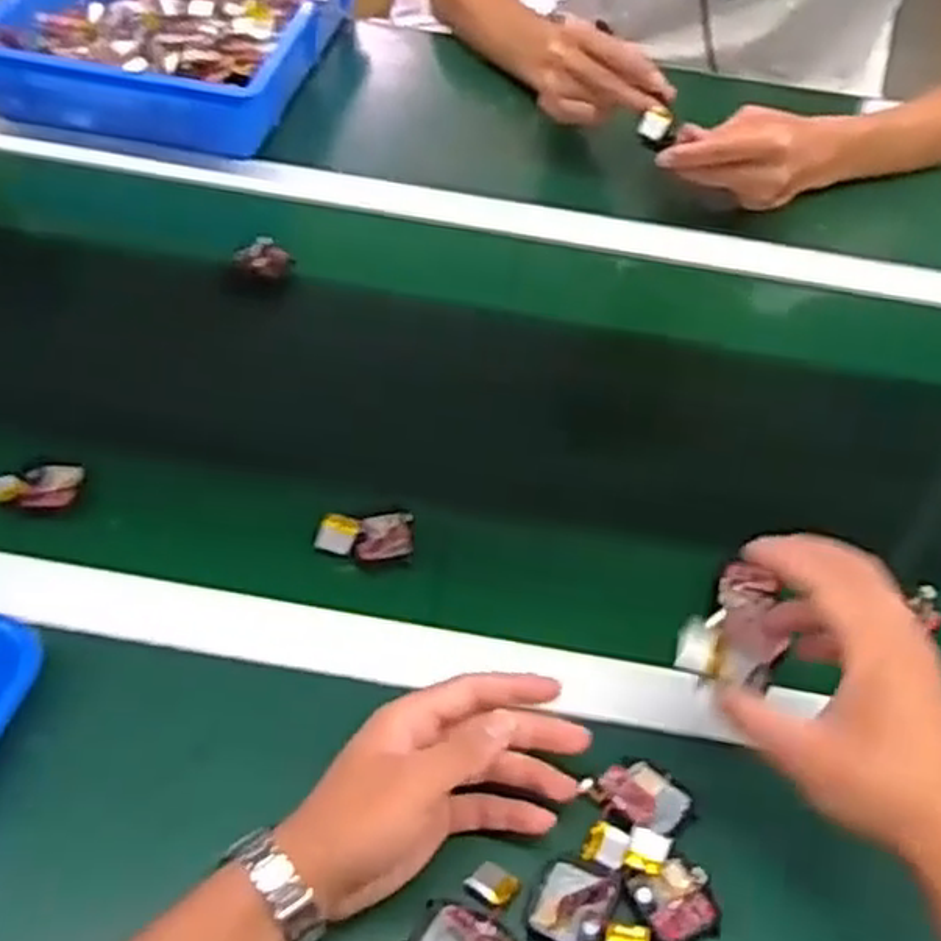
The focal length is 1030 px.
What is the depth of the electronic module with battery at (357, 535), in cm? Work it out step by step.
Edges: (313, 541), (414, 536)
True size ≈ 6.1 cm
Apparent size = √((414 − 313)² + (541 − 536)²) = 101 px
Depth = focal length × true size ÷ apparent size = 1030 × 6.1 ÷ 101 = 62.2 cm
